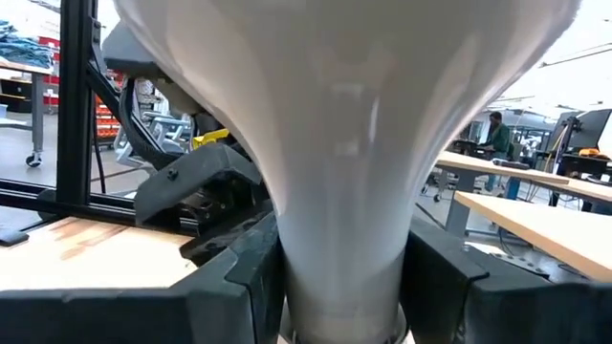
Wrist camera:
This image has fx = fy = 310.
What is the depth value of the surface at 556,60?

330.3 centimeters

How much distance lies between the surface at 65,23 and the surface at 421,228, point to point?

55.4 centimeters

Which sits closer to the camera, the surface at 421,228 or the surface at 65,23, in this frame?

the surface at 421,228

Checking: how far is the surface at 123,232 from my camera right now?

44.8 centimeters

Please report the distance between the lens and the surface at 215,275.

6.2 centimeters

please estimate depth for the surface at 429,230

8.2 centimeters

